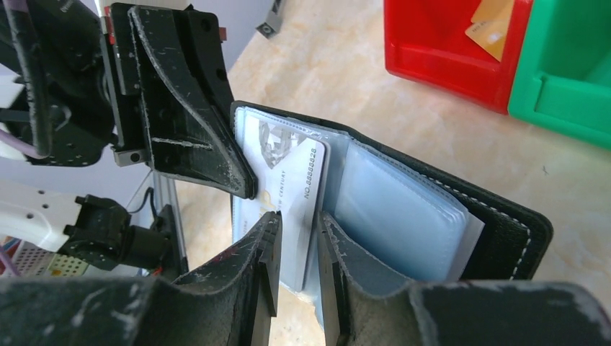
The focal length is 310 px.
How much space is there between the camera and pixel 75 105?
249 mm

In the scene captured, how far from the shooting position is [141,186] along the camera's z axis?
0.77m

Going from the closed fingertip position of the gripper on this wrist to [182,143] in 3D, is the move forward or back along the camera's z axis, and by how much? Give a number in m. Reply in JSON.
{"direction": "forward", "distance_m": 0.045}

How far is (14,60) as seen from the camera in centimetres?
22.3

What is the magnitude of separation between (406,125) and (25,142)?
32.7 cm

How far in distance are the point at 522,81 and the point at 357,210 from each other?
126 millimetres

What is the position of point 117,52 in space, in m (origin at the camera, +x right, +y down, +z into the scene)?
(-0.108, -0.070, 0.177)

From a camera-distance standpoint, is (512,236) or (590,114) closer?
(512,236)

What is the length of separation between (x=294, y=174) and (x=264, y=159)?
0.072 ft

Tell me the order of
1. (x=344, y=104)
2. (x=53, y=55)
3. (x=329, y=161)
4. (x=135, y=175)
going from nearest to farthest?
(x=329, y=161)
(x=53, y=55)
(x=344, y=104)
(x=135, y=175)

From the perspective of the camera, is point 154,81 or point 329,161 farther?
point 154,81

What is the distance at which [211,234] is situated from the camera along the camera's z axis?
1.474 feet

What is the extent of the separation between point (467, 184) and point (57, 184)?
0.84m

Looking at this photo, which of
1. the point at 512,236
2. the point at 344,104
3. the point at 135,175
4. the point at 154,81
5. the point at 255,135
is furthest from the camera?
the point at 135,175

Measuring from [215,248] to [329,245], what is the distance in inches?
14.06

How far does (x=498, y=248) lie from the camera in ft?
0.35

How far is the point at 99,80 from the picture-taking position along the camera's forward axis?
24.1cm

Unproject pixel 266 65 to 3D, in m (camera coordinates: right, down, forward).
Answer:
(-0.068, -0.188, 0.533)

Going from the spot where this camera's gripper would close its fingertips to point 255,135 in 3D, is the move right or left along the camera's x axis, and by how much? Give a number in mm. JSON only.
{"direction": "left", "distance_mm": 22}

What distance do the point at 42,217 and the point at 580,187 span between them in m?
0.53

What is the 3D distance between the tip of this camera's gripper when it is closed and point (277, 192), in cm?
2.0

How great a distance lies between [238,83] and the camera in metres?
0.59

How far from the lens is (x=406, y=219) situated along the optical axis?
11.9 cm

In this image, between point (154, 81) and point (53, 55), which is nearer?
point (154, 81)

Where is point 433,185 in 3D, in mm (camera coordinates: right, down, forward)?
(49, 4, 119)

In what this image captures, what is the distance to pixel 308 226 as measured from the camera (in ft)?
0.50

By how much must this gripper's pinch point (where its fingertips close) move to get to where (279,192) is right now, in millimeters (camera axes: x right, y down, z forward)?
(-10, -12, 10)
